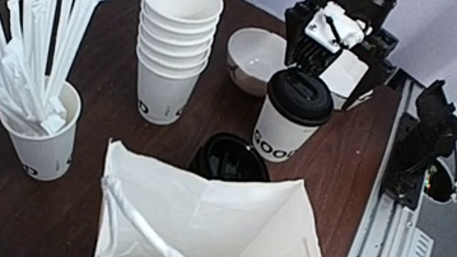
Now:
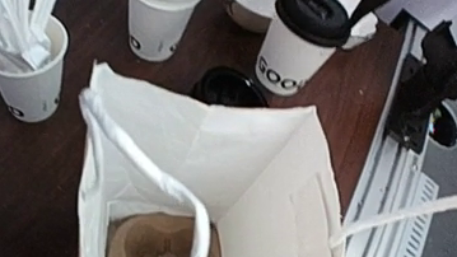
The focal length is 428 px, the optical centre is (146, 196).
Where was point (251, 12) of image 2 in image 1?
[253, 77]
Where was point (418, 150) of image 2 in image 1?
[413, 207]
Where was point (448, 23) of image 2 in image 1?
[441, 82]
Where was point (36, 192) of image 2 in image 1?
[47, 247]
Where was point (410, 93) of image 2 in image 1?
[405, 152]
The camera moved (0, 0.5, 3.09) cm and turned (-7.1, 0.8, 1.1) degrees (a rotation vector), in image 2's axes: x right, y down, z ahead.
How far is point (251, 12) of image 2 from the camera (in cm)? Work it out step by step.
Same point in image 1: (253, 77)
Lens distortion: too large to triangulate
Depth by eye ≈ 51.8 cm
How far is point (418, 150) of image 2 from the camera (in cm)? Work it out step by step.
Same point in image 1: (413, 207)
Lens distortion: too large to triangulate
Depth by eye ≈ 54.0 cm
